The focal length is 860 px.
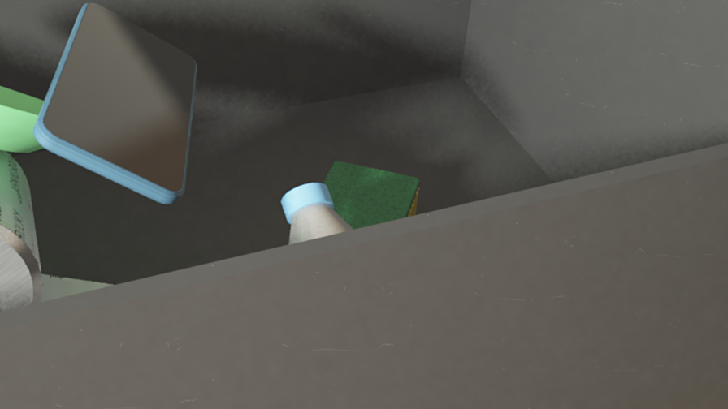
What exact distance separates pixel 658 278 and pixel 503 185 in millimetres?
291

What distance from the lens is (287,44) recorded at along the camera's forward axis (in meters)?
0.703

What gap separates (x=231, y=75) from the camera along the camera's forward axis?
0.702m

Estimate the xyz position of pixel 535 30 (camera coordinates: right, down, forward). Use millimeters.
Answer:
(132, -135, 663)

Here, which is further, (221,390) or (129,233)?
(129,233)

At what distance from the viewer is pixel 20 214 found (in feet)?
1.286

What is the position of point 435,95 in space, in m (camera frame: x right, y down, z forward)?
(0.064, -0.098, 0.770)

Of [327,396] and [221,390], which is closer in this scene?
[221,390]

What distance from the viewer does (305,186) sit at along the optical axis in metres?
0.518

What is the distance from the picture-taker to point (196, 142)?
2.291 ft

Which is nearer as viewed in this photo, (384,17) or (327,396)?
(327,396)

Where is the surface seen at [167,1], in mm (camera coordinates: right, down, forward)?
(-146, -152, 640)

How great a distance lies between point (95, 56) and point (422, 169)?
0.312m

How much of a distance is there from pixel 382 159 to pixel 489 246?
371 mm

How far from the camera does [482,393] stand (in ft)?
1.296

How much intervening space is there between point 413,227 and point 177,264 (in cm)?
32.1

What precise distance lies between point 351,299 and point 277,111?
17.41 inches

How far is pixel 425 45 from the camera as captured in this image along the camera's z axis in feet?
2.488

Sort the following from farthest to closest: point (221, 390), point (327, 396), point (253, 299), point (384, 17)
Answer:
1. point (384, 17)
2. point (327, 396)
3. point (221, 390)
4. point (253, 299)

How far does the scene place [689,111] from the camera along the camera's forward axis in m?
0.522

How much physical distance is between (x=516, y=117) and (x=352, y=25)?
15.7 cm

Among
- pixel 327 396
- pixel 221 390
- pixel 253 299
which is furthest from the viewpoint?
pixel 327 396

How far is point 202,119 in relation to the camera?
2.356ft
